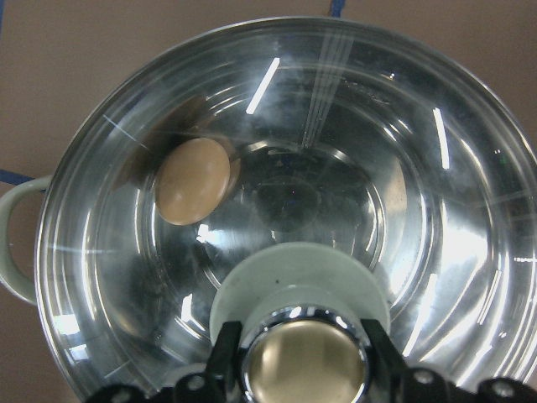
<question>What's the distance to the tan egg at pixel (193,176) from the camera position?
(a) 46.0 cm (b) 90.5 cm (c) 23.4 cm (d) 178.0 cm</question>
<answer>(c)</answer>
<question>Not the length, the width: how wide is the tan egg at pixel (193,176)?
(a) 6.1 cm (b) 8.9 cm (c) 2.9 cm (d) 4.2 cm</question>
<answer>(d)</answer>
